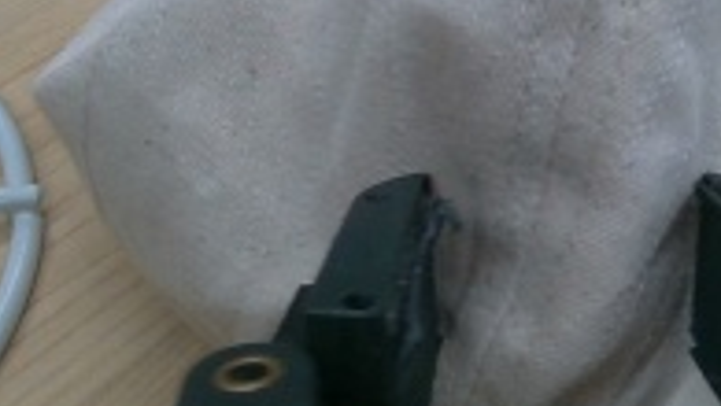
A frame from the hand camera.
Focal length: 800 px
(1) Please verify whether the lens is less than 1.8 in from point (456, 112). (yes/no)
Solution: no
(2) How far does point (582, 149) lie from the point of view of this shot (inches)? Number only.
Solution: 3.5
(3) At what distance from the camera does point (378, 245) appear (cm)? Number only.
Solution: 8.3
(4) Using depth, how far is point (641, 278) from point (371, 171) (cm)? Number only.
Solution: 3.7
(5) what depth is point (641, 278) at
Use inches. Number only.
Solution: 3.5
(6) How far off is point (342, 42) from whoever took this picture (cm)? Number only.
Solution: 10.4
